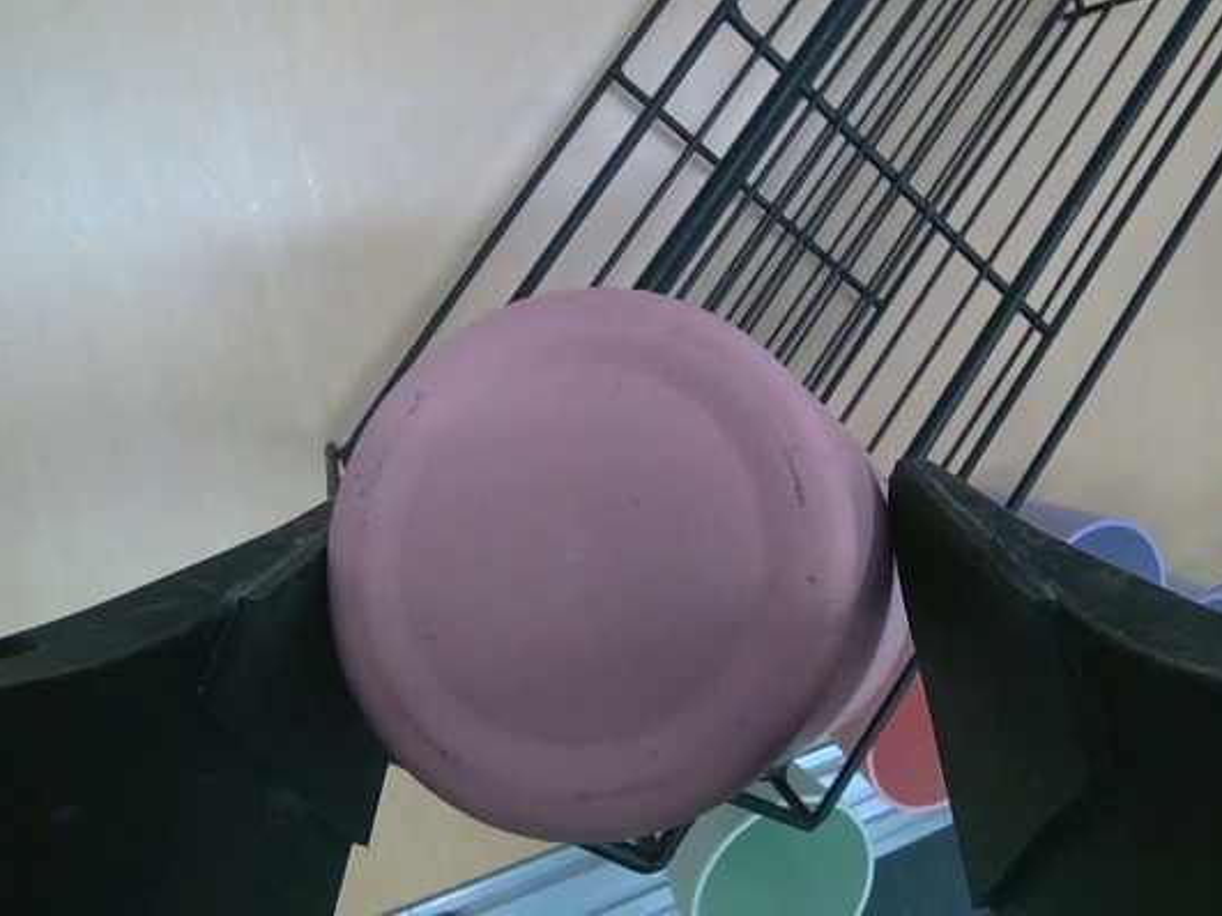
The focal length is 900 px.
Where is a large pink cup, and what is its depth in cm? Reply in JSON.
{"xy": [611, 558], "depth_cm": 10.6}
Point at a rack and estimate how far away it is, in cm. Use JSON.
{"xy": [963, 54], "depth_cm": 49.4}
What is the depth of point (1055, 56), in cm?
51.0
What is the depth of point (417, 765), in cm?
10.5
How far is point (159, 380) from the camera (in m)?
0.369
